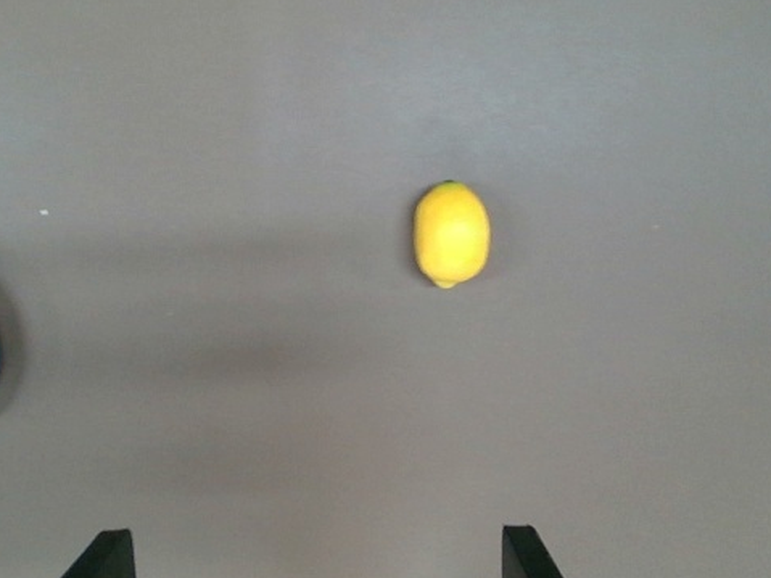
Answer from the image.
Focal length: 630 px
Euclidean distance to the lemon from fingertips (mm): 388
